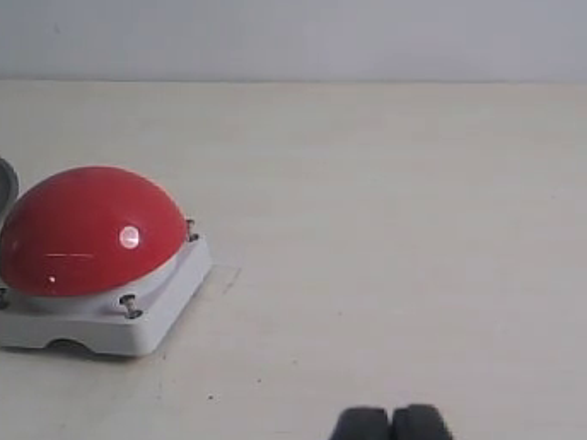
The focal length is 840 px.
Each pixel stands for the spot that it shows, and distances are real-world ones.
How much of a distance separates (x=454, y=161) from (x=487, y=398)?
23.0 cm

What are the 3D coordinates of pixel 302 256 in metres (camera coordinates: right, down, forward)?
(0.005, 0.021, 0.482)

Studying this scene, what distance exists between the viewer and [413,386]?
0.382 metres

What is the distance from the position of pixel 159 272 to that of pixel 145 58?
0.355 metres

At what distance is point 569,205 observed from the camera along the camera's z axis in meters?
0.503

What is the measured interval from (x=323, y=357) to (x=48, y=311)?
0.434ft

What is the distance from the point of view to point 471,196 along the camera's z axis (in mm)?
522

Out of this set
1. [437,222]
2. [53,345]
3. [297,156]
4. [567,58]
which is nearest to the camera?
[53,345]

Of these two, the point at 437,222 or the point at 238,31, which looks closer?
the point at 437,222

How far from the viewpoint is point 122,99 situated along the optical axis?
70.2cm

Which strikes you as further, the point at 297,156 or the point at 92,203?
the point at 297,156

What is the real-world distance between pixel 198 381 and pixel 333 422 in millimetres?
71

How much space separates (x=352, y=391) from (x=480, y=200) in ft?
0.604

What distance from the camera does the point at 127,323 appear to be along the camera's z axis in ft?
1.324

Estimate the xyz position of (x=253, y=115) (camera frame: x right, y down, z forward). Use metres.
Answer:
(-0.030, -0.081, 0.657)

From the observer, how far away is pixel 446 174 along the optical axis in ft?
1.804

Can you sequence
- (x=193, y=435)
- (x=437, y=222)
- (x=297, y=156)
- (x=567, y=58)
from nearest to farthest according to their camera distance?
(x=193, y=435), (x=437, y=222), (x=297, y=156), (x=567, y=58)

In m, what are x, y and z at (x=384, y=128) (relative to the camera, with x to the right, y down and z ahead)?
(0.067, -0.067, 0.617)

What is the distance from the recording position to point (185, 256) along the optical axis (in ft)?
1.442

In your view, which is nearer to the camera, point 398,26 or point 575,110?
point 575,110

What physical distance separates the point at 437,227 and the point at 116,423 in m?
0.216

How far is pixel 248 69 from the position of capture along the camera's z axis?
71.2cm

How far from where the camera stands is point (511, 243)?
1.555 ft
